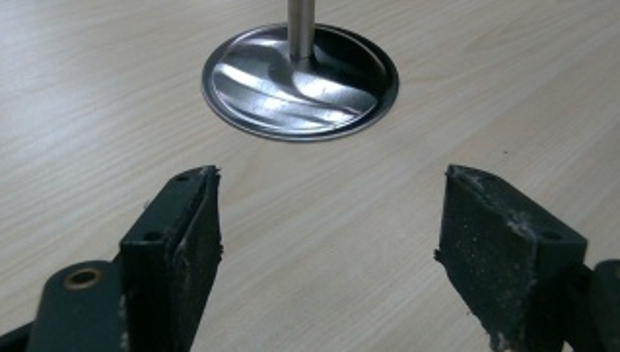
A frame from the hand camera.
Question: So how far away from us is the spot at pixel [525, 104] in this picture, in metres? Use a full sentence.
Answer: Along the camera's viewing axis, the spot at pixel [525, 104] is 0.313 metres out.

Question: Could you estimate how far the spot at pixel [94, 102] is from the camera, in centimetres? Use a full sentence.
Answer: The estimated depth of the spot at pixel [94, 102] from the camera is 29.4 centimetres.

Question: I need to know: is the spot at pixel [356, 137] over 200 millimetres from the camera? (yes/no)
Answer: yes

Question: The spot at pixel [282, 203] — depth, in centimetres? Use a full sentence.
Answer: Seen from the camera, the spot at pixel [282, 203] lies at a depth of 24.4 centimetres.

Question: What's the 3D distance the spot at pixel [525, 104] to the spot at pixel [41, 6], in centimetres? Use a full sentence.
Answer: The direct distance between the spot at pixel [525, 104] and the spot at pixel [41, 6] works out to 42.3 centimetres.

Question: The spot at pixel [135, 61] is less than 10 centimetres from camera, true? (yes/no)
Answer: no

